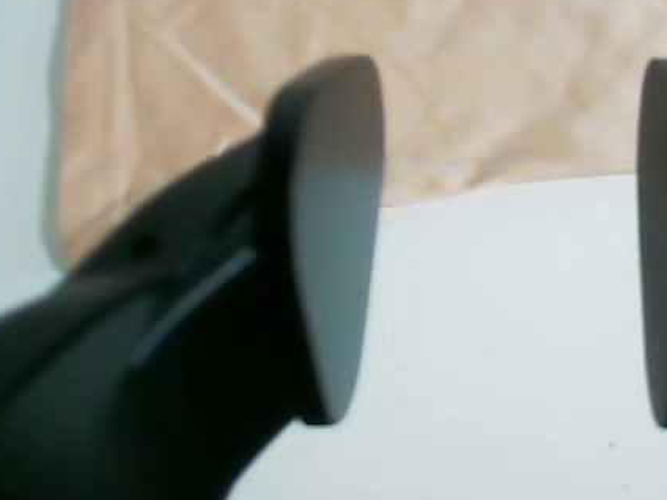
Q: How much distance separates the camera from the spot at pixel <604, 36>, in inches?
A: Roughly 11.6 inches from the viewpoint.
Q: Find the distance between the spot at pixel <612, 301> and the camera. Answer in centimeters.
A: Roughly 27.2 centimeters from the viewpoint.
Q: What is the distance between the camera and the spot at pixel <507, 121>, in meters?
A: Around 0.295 meters.
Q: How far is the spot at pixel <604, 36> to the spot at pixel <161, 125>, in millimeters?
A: My estimate is 158 millimeters.
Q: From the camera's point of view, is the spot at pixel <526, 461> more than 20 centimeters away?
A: Yes.
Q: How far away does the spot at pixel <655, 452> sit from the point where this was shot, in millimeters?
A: 256 millimeters or so.
